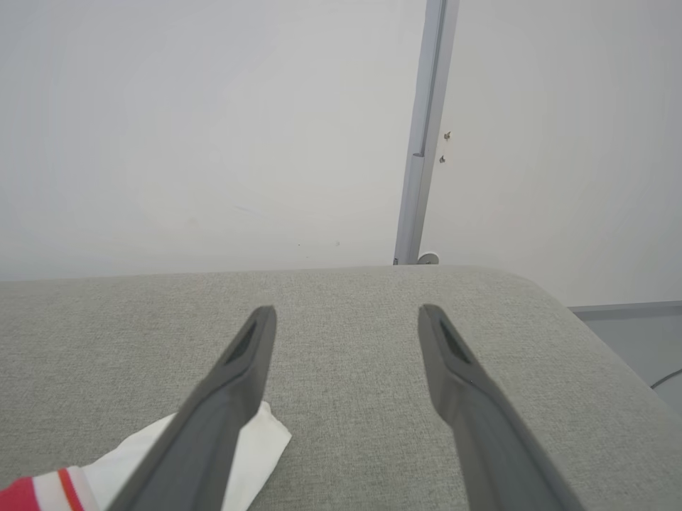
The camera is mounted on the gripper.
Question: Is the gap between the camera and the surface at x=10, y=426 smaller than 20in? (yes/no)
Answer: yes

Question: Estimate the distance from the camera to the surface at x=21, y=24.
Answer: 14.3in

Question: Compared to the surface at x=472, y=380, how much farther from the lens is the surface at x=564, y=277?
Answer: 26.9in

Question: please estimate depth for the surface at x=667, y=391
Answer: 30.4in

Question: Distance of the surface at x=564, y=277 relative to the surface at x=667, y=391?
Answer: 14.6in

